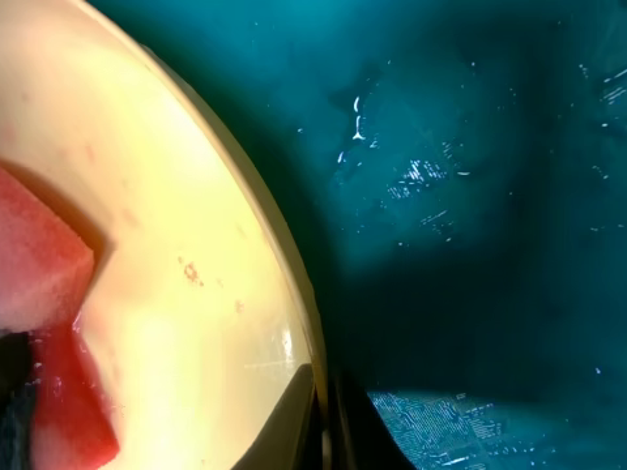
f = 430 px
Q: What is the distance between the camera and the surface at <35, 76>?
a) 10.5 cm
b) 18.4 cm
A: a) 10.5 cm
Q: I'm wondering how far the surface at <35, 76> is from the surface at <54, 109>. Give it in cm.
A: 0.9 cm
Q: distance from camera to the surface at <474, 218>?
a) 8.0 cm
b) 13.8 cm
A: a) 8.0 cm
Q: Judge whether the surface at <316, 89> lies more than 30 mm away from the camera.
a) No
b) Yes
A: b) Yes
